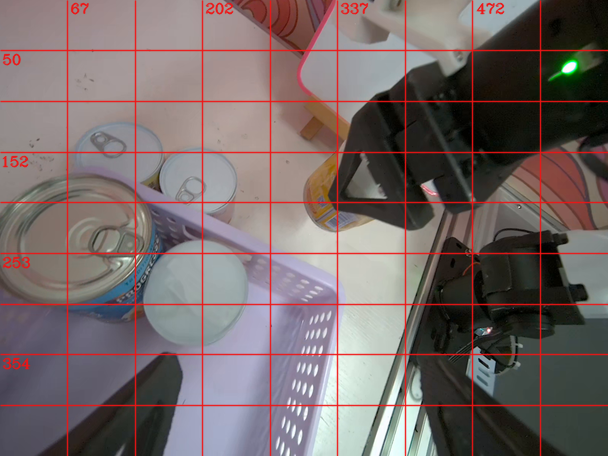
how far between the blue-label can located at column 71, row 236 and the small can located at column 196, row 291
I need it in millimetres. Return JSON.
{"value_mm": 86}
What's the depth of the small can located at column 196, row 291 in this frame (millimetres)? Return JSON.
{"value_mm": 193}
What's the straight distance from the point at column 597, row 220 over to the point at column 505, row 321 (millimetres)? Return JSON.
{"value_mm": 438}
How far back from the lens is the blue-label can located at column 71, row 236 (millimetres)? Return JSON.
{"value_mm": 163}
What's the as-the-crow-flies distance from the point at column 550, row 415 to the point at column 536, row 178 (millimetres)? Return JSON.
{"value_mm": 374}
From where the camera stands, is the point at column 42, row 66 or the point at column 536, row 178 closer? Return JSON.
{"value": "point at column 42, row 66"}
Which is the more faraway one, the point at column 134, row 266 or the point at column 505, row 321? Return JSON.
{"value": "point at column 505, row 321"}
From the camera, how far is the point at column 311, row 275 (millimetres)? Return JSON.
{"value_mm": 234}
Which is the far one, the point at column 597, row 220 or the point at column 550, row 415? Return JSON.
{"value": "point at column 597, row 220"}
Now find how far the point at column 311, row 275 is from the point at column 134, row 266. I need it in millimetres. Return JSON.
{"value_mm": 137}
